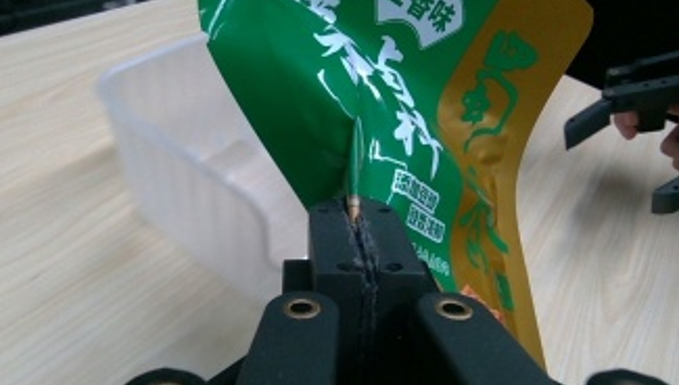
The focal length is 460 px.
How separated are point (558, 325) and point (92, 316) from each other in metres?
0.28

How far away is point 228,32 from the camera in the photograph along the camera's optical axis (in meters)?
0.11

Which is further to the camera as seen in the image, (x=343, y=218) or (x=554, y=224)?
(x=554, y=224)

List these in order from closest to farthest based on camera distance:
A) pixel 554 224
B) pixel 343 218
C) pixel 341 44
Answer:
pixel 343 218
pixel 341 44
pixel 554 224

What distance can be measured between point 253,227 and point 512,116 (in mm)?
116

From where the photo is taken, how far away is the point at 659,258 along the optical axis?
0.36 m

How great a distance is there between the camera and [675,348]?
11.94 inches

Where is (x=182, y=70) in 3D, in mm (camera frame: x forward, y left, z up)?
(279, 98, 76)

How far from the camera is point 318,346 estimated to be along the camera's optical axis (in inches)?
2.39

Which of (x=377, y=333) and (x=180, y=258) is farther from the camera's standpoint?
(x=180, y=258)

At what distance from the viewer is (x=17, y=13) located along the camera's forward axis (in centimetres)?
167.0

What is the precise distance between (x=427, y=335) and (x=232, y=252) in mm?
179

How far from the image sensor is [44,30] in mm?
416

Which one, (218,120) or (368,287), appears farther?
(218,120)

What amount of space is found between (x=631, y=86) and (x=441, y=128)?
0.899 feet

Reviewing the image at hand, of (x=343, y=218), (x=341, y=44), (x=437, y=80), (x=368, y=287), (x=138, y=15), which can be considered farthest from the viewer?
(x=138, y=15)

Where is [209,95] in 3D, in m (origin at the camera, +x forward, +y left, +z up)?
(0.310, 0.090, 0.067)

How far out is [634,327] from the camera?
0.31m

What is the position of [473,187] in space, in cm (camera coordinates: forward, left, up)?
(16.3, -4.7, 0.2)

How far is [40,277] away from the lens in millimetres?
238

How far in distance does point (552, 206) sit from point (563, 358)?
144mm

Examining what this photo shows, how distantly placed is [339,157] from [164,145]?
4.81 inches

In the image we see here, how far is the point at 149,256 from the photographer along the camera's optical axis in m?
0.26
